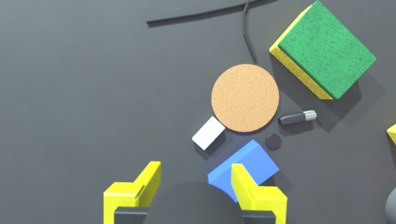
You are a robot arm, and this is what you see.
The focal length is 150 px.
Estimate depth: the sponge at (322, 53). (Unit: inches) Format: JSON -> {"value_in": 7.2}
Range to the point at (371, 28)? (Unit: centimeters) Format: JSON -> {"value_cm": 20.6}
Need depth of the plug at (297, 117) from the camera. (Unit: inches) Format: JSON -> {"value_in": 8.1}
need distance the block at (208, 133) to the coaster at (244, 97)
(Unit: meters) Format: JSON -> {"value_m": 0.071}
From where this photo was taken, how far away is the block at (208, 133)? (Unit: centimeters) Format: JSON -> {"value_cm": 20.8}
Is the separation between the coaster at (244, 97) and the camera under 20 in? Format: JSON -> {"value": true}
